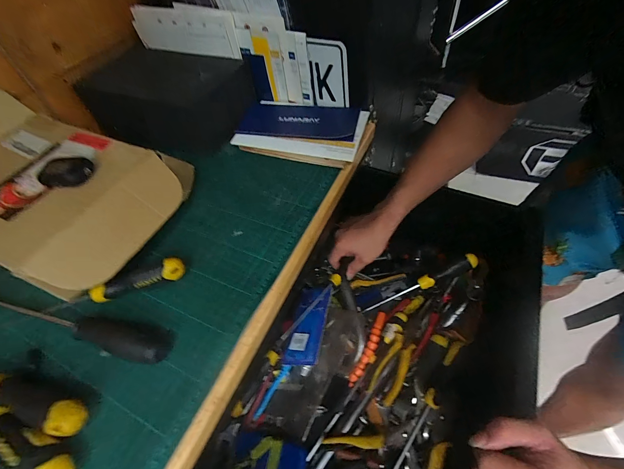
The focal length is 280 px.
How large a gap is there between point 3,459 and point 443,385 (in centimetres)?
55.8

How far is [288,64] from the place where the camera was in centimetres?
49.1

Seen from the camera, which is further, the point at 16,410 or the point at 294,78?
the point at 294,78

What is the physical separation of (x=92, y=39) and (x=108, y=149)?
29.7 cm

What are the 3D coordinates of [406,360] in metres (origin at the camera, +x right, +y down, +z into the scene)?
(0.160, 0.214, 0.484)

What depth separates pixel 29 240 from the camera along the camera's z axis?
0.312 meters

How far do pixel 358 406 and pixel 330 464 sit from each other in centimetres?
8.9

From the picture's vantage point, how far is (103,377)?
29.2cm

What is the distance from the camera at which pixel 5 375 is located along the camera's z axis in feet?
0.926

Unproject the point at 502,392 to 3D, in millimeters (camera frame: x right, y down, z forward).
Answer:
(317, 262, 474)

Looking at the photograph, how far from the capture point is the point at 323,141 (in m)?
0.467

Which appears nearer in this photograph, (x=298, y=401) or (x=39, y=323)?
(x=39, y=323)

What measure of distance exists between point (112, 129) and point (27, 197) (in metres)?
0.257

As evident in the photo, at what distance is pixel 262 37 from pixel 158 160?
0.267m

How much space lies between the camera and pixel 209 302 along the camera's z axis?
33.4cm

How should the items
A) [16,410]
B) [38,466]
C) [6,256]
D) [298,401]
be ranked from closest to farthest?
[38,466], [16,410], [6,256], [298,401]

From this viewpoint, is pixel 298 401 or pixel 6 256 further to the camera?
pixel 298 401

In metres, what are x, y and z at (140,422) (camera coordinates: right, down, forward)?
(-0.161, 0.176, 0.268)

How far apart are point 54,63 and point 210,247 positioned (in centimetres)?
42.5

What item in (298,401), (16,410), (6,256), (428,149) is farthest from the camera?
(298,401)

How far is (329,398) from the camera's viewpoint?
48.0 centimetres

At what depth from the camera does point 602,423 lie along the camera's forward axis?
627 millimetres

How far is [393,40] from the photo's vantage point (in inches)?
33.64
